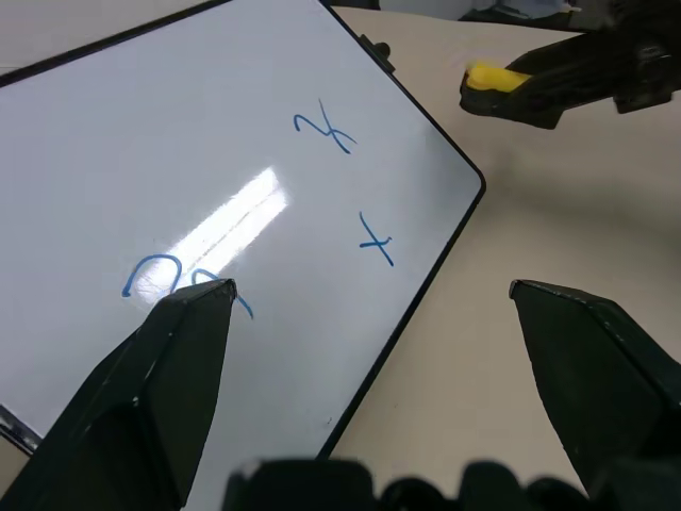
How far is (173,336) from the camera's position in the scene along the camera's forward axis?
0.224ft

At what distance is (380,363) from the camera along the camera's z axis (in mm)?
209

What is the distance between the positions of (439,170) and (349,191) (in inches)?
3.13

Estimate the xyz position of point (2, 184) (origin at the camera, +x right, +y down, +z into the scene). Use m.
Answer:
(-0.123, -0.027, 0.151)

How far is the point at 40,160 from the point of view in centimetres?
16.0

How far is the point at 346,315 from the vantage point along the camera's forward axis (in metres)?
0.207

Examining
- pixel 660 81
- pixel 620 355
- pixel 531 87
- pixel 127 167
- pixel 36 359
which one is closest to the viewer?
pixel 620 355

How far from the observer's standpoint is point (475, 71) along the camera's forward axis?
28.1cm

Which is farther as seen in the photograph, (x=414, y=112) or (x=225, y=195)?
(x=414, y=112)

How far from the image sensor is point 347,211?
0.753 feet

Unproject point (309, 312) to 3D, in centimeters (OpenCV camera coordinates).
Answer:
(-1.5, 2.6, 19.8)

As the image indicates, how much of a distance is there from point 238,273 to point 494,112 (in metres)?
0.211

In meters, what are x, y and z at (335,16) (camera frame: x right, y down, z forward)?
(-0.003, -0.163, 0.281)

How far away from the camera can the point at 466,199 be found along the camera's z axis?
11.26 inches

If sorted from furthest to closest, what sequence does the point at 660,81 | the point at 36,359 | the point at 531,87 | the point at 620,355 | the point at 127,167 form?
the point at 531,87 → the point at 660,81 → the point at 127,167 → the point at 36,359 → the point at 620,355

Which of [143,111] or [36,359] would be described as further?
[143,111]

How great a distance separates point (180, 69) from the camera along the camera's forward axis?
0.206 metres

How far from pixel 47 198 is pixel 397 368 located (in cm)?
17.1

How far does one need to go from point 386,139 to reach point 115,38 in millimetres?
155

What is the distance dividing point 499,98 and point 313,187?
151 millimetres

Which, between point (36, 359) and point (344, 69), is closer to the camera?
point (36, 359)

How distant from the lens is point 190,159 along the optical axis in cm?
19.3

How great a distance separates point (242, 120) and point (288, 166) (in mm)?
33
